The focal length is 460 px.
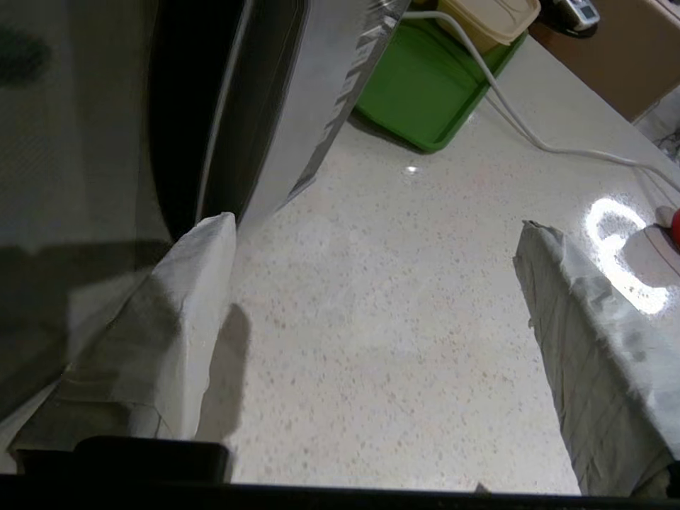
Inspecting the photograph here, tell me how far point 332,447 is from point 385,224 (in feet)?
0.562

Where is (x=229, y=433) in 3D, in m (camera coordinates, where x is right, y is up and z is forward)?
(-0.060, -0.096, 0.244)

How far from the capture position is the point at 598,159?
0.551m

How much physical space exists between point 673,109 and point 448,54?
2.664 meters

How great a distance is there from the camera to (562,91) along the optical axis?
58.3 centimetres

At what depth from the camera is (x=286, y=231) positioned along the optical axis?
1.058 ft

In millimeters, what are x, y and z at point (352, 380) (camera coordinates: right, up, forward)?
(8, -79, 285)

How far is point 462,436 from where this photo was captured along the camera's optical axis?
29.8cm

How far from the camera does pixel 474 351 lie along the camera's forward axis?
334mm

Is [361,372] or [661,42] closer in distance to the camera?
[361,372]

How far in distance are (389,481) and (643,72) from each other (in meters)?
1.834

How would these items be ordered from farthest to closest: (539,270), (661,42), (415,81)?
(661,42) > (415,81) > (539,270)

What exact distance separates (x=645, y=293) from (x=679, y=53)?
58.47 inches

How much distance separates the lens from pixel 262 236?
31.3 centimetres

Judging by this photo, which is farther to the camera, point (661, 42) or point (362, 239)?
point (661, 42)

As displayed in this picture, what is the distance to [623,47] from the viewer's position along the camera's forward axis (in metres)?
1.539

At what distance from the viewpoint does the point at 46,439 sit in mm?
65

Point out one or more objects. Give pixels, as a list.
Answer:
- white cable (538, 141)
- cream container (489, 18)
